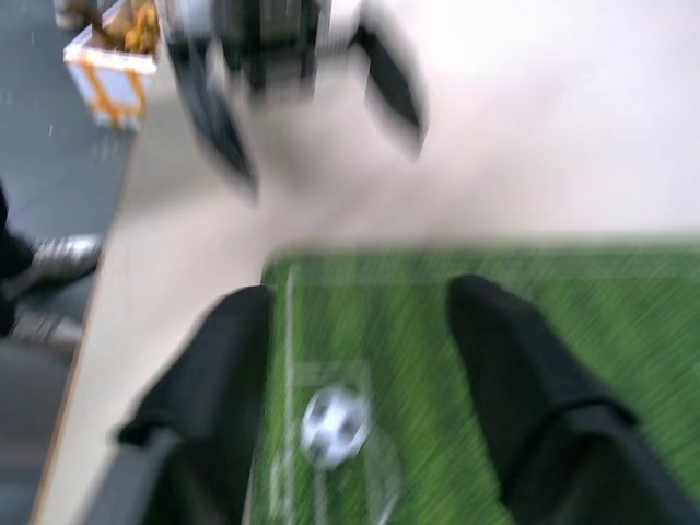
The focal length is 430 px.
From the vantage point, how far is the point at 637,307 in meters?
0.204

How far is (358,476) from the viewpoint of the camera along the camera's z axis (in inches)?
5.80

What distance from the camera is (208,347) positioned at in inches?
2.71

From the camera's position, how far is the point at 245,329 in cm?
7.3

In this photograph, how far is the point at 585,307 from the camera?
0.203m

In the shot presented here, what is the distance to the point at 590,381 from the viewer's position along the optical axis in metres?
0.062

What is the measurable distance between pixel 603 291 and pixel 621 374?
0.137ft

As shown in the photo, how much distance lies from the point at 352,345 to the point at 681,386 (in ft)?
0.467

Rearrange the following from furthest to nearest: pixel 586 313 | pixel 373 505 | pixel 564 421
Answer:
pixel 586 313, pixel 373 505, pixel 564 421

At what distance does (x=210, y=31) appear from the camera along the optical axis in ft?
0.615

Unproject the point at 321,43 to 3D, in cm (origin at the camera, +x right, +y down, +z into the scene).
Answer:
(-1.1, -10.6, 20.8)

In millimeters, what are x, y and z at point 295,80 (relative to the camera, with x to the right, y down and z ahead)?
(-24, -91, 217)

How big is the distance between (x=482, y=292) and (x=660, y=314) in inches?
6.71

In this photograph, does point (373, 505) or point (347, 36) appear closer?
point (373, 505)

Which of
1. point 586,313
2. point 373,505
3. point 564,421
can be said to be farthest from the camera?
point 586,313

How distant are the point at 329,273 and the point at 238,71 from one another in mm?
105

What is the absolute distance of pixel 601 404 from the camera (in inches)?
2.37

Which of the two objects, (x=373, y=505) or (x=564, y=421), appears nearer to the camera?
(x=564, y=421)

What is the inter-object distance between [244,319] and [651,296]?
21.2 cm

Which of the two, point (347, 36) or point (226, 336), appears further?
point (347, 36)

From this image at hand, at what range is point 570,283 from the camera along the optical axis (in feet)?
0.683

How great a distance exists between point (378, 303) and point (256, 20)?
5.27 inches

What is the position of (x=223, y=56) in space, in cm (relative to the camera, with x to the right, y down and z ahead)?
(-5.5, -9.5, 19.8)
